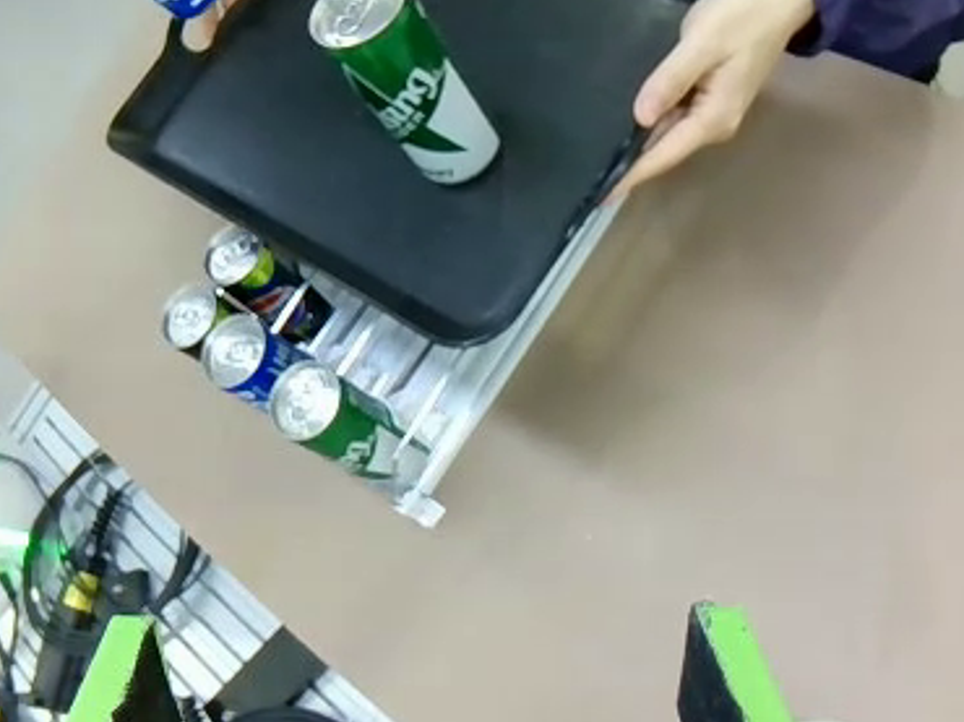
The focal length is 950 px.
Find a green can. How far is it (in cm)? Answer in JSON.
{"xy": [368, 16], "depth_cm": 46.6}
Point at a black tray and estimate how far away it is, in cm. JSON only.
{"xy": [553, 3], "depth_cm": 59.4}
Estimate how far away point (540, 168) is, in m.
0.553
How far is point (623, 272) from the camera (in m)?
0.681
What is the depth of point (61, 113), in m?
2.726
